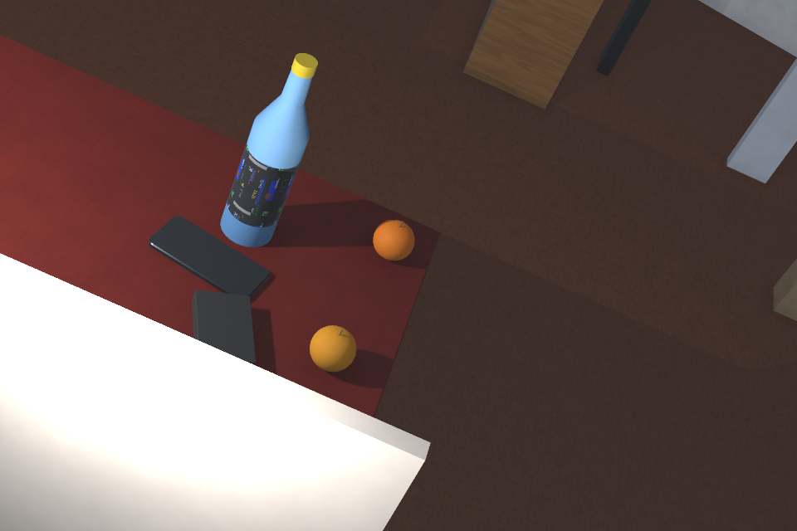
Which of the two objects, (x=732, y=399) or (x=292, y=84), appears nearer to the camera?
(x=292, y=84)

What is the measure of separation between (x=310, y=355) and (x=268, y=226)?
0.214m

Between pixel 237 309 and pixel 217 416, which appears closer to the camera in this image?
pixel 217 416

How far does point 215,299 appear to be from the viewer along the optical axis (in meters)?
1.561

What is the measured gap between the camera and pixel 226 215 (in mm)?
1673

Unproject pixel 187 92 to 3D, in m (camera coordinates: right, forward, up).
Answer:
(-0.540, 3.075, 0.442)

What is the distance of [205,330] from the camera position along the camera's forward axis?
4.981 feet

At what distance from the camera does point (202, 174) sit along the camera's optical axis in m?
1.757

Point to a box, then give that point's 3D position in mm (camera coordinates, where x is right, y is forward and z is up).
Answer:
(224,323), at (-222, 1538, -74)

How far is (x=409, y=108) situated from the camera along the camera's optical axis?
11.035ft

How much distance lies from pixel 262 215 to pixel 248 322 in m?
0.169

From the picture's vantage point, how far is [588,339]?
2.935m

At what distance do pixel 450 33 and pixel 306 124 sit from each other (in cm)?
222.5

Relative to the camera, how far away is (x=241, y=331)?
5.045ft

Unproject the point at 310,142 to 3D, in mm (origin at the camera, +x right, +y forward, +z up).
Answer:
(-226, 3105, 318)

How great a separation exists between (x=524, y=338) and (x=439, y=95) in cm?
90.9

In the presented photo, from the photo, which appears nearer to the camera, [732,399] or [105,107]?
[105,107]

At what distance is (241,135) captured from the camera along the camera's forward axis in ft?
9.933
